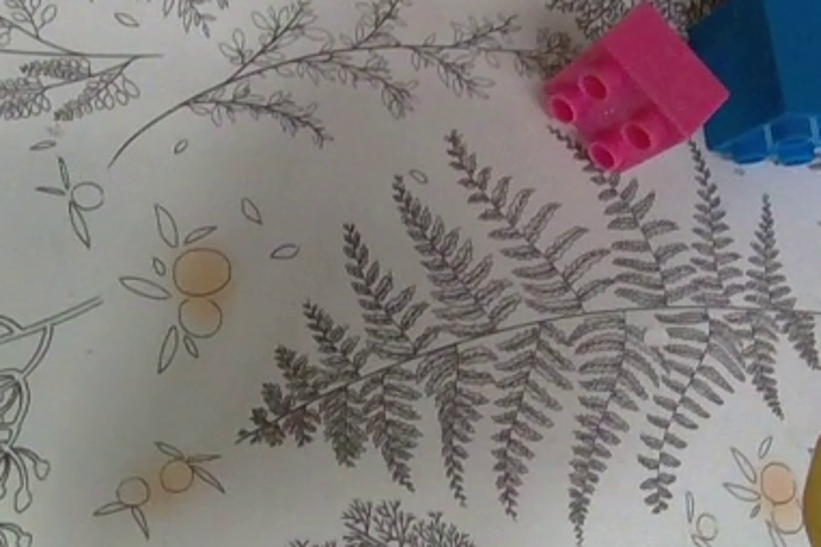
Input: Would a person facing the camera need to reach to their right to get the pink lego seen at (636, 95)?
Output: no
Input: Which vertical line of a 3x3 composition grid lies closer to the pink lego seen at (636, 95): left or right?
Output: right
